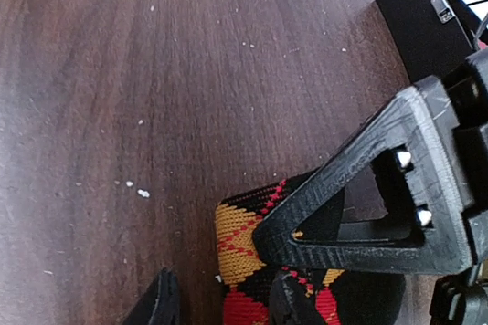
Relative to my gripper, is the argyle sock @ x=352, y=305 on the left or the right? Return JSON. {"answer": "right"}
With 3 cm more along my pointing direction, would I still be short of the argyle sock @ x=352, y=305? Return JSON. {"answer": false}
